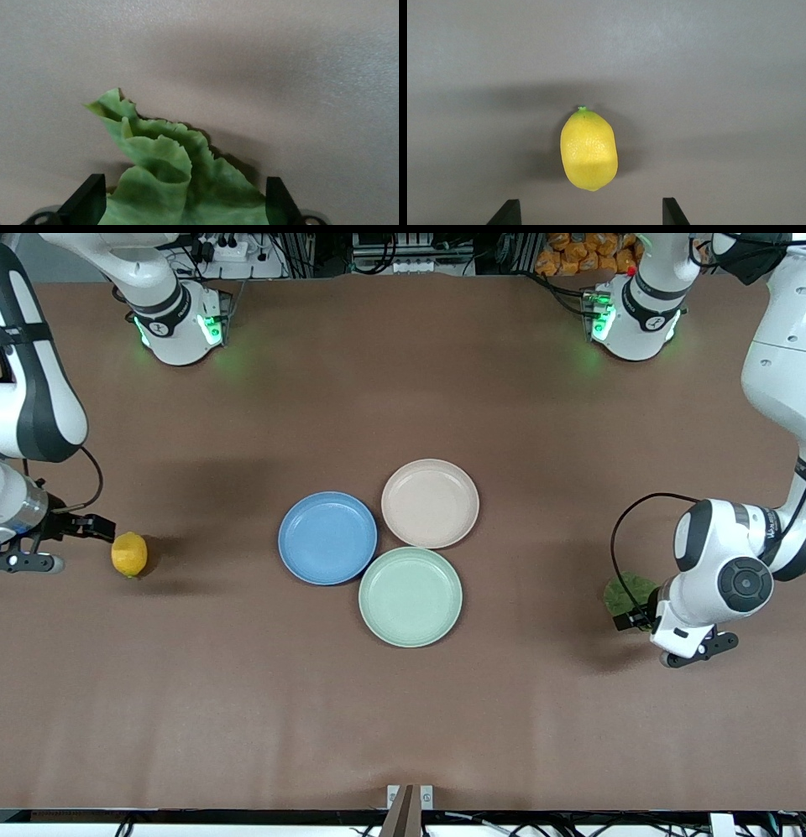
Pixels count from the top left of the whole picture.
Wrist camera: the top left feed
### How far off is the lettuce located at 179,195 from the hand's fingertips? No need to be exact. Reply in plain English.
Straight-line range from the fingertips to the lettuce located at 179,195: 1 in.

